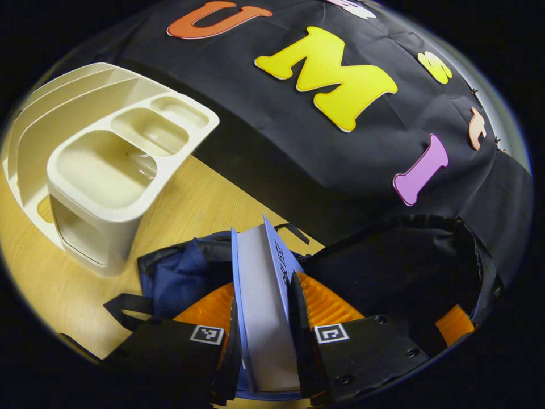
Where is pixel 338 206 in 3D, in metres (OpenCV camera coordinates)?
(0.208, 0.007, 0.537)

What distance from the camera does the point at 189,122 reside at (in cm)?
19.8

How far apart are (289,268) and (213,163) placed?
1.344 ft

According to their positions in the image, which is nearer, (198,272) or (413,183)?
(198,272)

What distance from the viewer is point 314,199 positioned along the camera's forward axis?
0.530m

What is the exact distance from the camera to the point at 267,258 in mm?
132

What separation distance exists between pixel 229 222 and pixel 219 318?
30.8 centimetres

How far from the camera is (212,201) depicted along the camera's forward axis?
385mm

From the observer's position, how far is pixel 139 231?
20.5 cm

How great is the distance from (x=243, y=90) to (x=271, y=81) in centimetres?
7.6

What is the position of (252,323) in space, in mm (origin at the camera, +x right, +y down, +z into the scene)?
(-12, 85, 89)

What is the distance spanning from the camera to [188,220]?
0.294 metres

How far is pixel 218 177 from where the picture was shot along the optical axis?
1.544ft

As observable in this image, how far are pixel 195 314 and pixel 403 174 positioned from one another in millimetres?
589

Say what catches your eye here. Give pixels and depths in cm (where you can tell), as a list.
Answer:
- blue-covered book (259, 296): 10.6 cm
- navy fabric schoolbag (177, 278): 17.3 cm
- wooden table (76, 284)

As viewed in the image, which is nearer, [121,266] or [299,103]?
[121,266]

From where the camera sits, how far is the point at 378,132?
0.400 m

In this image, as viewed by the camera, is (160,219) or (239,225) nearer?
(160,219)
